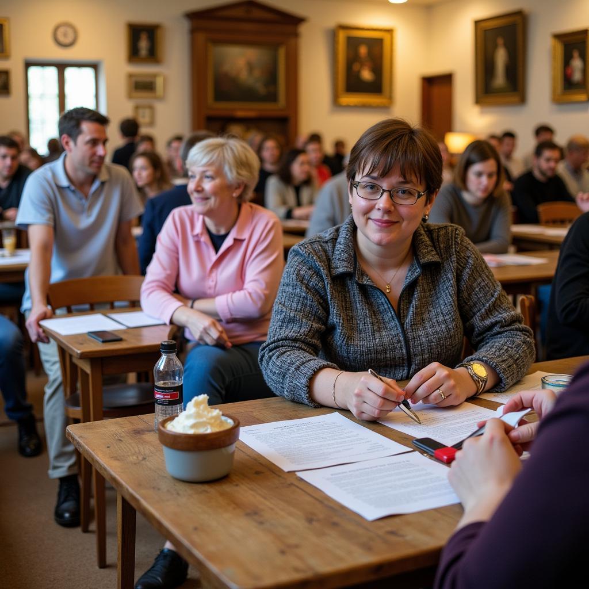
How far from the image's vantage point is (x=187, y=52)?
1156cm

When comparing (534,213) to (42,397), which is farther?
(534,213)

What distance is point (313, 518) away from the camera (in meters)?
1.18

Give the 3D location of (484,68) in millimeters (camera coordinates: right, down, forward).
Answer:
(2827, -3367, 11812)

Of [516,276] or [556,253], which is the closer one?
[516,276]

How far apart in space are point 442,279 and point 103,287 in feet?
5.61

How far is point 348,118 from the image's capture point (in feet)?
41.9

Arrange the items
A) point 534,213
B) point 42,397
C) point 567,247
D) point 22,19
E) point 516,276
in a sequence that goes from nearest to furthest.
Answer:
point 567,247, point 516,276, point 42,397, point 534,213, point 22,19

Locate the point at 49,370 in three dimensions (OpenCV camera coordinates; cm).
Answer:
(-100, 31, 324)

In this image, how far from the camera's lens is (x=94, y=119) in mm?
3643

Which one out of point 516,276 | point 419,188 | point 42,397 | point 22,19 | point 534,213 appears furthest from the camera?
point 22,19

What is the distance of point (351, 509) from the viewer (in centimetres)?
121

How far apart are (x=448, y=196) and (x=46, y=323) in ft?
8.50

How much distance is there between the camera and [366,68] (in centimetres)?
1273

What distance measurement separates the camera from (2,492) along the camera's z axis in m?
3.32

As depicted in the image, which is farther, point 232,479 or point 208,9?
point 208,9

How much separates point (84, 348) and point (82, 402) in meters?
0.32

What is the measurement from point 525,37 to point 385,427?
35.0 feet

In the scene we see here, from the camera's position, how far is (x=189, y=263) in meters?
2.98

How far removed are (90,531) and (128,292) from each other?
961 mm

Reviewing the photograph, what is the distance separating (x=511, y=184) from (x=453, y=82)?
410 cm

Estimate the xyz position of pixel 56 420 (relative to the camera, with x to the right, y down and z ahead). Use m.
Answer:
(-0.95, 0.50, 3.17)

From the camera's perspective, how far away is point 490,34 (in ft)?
38.0
